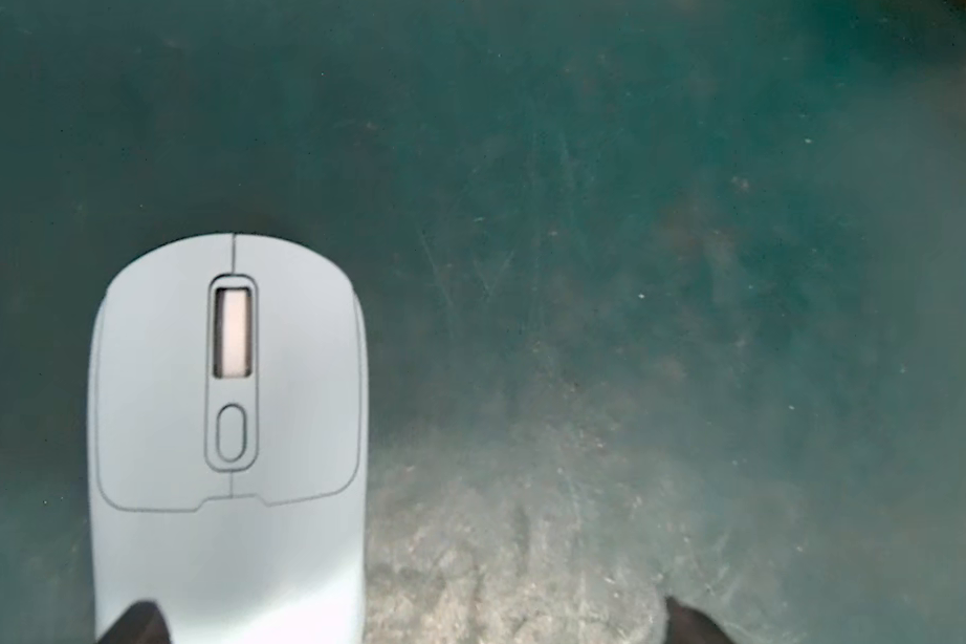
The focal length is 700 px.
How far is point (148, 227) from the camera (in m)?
0.17
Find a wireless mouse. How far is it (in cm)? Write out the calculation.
Location: (229, 330)
Edge pixels: (90, 502), (364, 502)
Apparent size = 364 − 90 = 274 px
True size ≈ 5.4 cm
Distance = focal length × true size / apparent size = 700 × 5.4 / 274 = 13.8 cm
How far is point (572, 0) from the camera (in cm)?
19.8
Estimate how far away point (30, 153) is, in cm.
16.5
